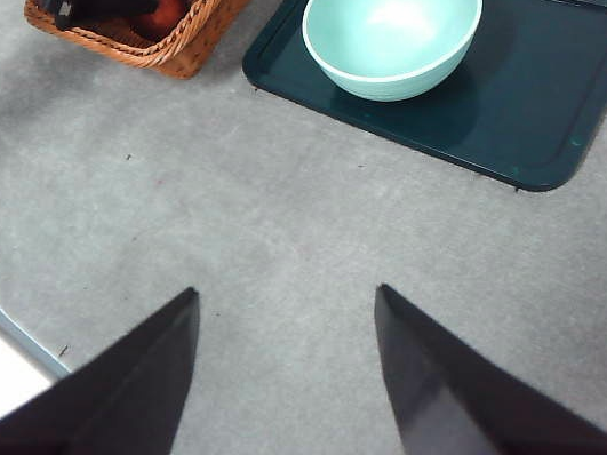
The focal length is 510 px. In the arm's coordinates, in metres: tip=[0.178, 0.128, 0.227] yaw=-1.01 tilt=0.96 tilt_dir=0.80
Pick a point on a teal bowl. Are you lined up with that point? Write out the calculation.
Teal bowl: pixel (391, 21)
Spot straight below the gripper: (400, 417)
Gap right in the image ≈ 0.028 m
Gap up in the image ≈ 0.279 m
Image right, in the arm's axes = (cos(yaw), sin(yaw)) = (cos(-1.01), sin(-1.01)) = (0.532, -0.847)
Image up, in the arm's axes = (-sin(yaw), cos(yaw)) = (0.847, 0.532)
Move = gap right * image right + gap up * image up = 0.028 * (0.532, -0.847) + 0.279 * (0.847, 0.532) = (0.251, 0.125) m
Target = tip + move = (0.178, 0.128) + (0.251, 0.125) = (0.429, 0.253) m
Distance to move = sqrt(0.251^2 + 0.125^2) = 0.280 m
Lined up (within 0.02 m)? 0.280 >= 0.02, so no
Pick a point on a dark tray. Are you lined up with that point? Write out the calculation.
Dark tray: pixel (516, 117)
Spot straight below the gripper: (400, 417)
Gap right in the image ≈ 0.099 m
Gap up in the image ≈ 0.182 m
Image right, in the arm's axes = (cos(yaw), sin(yaw)) = (cos(-1.01), sin(-1.01)) = (0.532, -0.847)
Image up, in the arm's axes = (-sin(yaw), cos(yaw)) = (0.847, 0.532)
Move = gap right * image right + gap up * image up = 0.099 * (0.532, -0.847) + 0.182 * (0.847, 0.532) = (0.207, 0.013) m
Target = tip + move = (0.178, 0.128) + (0.207, 0.013) = (0.385, 0.141) m
Distance to move = sqrt(0.207^2 + 0.013^2) = 0.207 m
Lined up (within 0.02 m)? 0.207 >= 0.02, so no
